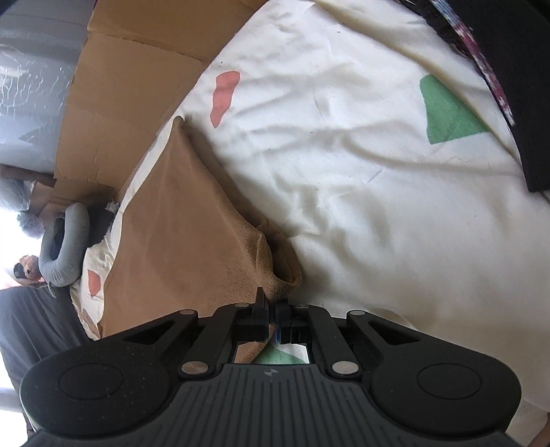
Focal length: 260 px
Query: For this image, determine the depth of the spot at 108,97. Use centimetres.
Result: Close to 35.3 centimetres.
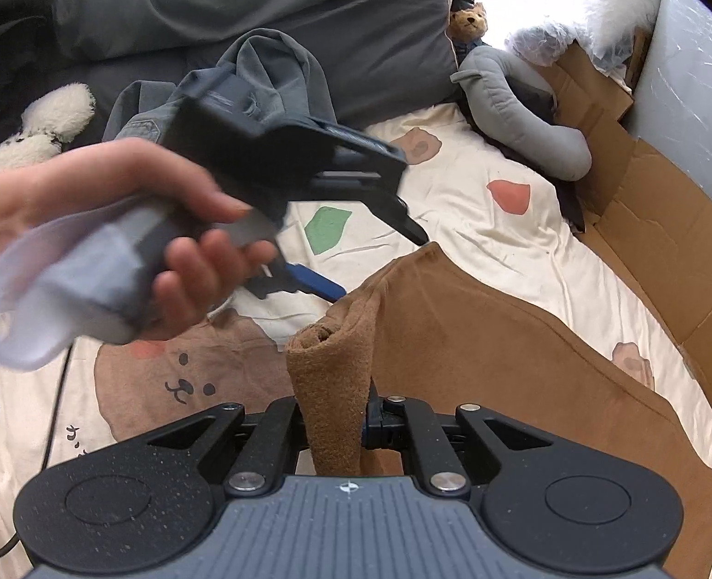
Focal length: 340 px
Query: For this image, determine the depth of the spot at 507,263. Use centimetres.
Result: Close to 40.0 centimetres.
